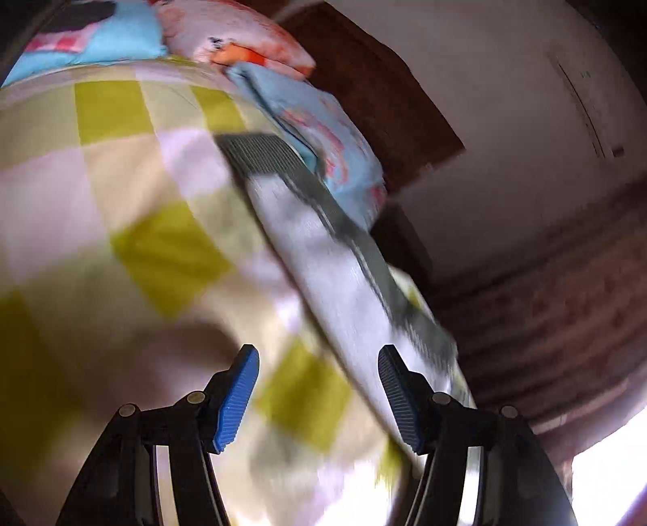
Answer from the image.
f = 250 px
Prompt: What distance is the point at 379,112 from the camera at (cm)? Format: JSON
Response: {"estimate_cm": 121.0}

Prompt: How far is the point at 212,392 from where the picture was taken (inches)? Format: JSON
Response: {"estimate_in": 3.0}

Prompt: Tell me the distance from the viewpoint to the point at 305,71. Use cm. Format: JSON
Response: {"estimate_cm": 80.9}

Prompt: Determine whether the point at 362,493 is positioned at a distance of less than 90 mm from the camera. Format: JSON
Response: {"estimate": false}

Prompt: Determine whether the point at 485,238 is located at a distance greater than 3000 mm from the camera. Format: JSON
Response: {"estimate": false}

